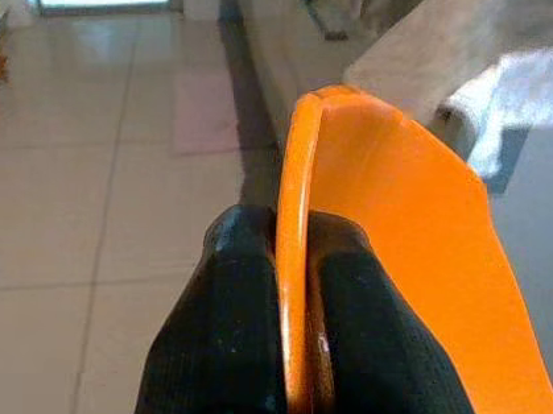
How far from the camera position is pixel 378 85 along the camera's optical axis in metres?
0.37

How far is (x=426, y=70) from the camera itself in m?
0.35

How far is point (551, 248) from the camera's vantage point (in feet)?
1.92

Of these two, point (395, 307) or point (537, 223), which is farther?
point (537, 223)

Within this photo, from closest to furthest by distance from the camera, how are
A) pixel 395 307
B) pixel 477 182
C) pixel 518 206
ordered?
pixel 395 307 → pixel 477 182 → pixel 518 206

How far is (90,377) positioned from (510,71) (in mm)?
813

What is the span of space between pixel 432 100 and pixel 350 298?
0.31 meters

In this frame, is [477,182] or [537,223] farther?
[537,223]

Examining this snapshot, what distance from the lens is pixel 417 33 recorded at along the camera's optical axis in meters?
0.36

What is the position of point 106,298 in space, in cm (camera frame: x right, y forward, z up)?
(-33.6, 104.6, -18.0)

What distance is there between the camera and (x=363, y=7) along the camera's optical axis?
579mm

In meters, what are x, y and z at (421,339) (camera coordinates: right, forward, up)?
(0.016, 0.064, -0.015)

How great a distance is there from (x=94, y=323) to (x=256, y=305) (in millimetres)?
1016

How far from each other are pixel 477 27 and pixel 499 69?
53mm

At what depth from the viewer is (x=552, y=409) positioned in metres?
0.19

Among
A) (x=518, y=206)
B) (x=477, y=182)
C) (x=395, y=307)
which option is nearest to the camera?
(x=395, y=307)

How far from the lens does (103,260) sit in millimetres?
1121

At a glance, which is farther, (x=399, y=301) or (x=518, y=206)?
(x=518, y=206)

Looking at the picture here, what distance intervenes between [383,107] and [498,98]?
0.32m

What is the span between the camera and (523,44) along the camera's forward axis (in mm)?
397

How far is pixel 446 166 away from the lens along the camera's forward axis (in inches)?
6.81

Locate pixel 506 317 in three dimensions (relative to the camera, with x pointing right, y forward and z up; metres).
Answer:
(0.079, 0.195, -0.038)
